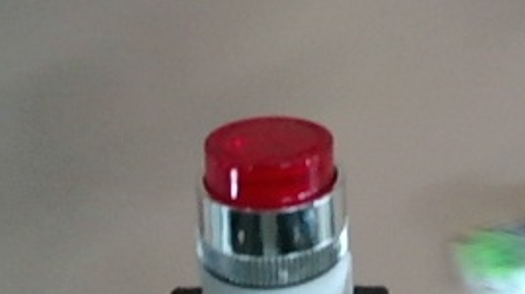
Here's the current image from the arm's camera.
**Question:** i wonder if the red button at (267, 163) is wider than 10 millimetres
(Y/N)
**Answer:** Y.

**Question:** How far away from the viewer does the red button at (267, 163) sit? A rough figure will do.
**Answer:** 132 millimetres.

